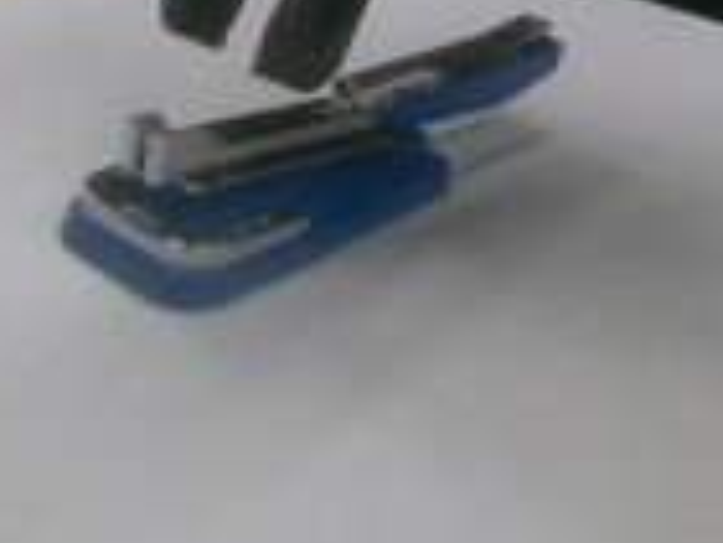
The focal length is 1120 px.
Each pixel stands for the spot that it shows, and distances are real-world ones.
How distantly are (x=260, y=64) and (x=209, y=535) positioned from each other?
0.12m

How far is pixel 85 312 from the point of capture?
28.1cm

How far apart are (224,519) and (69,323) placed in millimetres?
75

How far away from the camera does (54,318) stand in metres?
0.28

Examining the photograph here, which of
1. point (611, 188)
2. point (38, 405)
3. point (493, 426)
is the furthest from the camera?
point (611, 188)

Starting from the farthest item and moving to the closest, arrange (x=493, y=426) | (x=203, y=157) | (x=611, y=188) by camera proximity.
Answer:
(x=611, y=188)
(x=203, y=157)
(x=493, y=426)

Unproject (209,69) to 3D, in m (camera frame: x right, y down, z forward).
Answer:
(-0.061, -0.079, 0.435)

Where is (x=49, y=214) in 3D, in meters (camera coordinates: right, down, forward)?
(-0.092, -0.017, 0.319)

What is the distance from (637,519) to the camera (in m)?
0.26

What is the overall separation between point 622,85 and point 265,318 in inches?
11.01

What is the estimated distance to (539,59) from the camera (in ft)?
1.39

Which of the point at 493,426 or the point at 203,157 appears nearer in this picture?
the point at 493,426

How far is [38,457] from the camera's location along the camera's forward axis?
0.758ft

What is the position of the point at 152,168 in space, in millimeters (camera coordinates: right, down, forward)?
(-56, -27, 290)

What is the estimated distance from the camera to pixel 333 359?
0.938 ft

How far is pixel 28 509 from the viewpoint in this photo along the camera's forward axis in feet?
0.71

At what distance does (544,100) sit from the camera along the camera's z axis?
18.98 inches

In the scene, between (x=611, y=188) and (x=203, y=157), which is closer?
(x=203, y=157)

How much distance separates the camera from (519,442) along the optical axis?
27.3 centimetres

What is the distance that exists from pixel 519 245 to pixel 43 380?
16.6 centimetres

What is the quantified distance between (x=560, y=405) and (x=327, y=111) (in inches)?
4.60

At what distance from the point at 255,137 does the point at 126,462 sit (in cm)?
11.4
